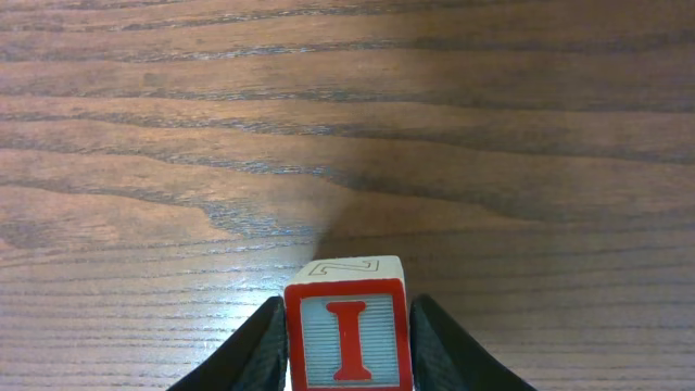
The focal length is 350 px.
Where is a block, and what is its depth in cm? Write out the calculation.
Pixel: (345, 304)
Endpoints: (288, 331), (406, 322)
Span in the image = sqrt((406 - 288)**2 + (331 - 322)**2) = 118 px
Actual span ~ 2.7 cm
Distance from the camera = focal length * actual span / span in the image = 350 * 2.7 / 118 = 8.0 cm
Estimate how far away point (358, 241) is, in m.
0.115
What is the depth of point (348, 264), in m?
0.102
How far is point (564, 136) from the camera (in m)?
0.107
